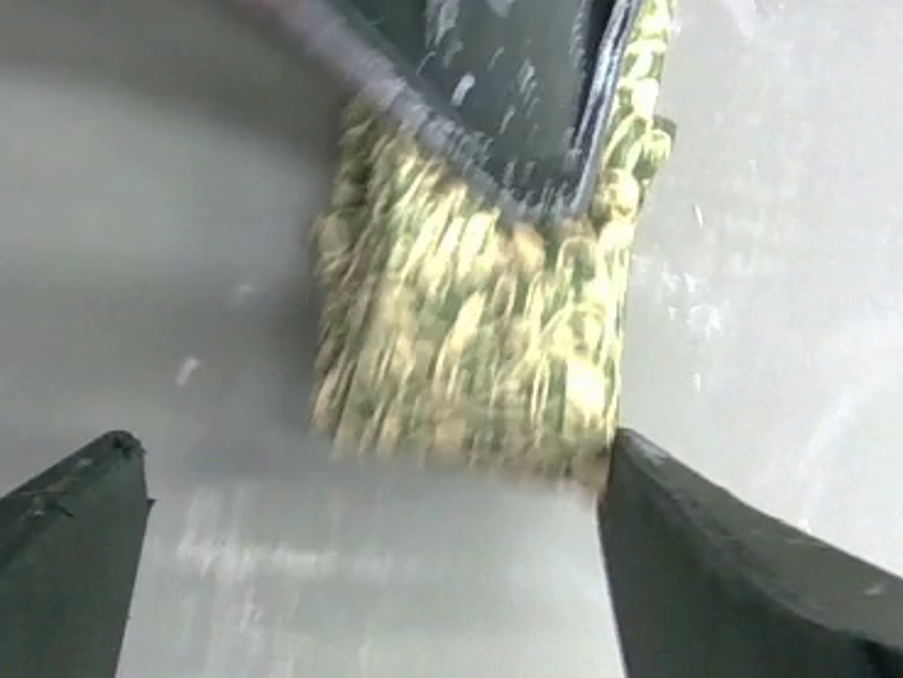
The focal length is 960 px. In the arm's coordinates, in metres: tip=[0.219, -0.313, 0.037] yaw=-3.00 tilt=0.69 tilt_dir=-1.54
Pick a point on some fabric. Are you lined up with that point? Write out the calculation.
Fabric: pixel (471, 324)
Going straight down, the gripper lands at: (365, 452)
Gap right in the picture ≈ 0.016 m
Gap up in the picture ≈ 0.021 m
Picture right, in the arm's axes = (cos(yaw), sin(yaw)) = (cos(-3.00), sin(-3.00)) = (-0.990, -0.141)
Picture up, in the arm's axes = (-sin(yaw), cos(yaw)) = (0.141, -0.990)
Move = gap right × picture right + gap up × picture up = 0.016 × (-0.990, -0.141) + 0.021 × (0.141, -0.990) = (-0.013, -0.023) m
Target = tip + move = (0.219, -0.313) + (-0.013, -0.023) = (0.206, -0.336) m
Distance to move = √((-0.013)² + (-0.023)²) = 0.026 m
Lined up (within 0.02 m)? 0.026 ≥ 0.02, so no
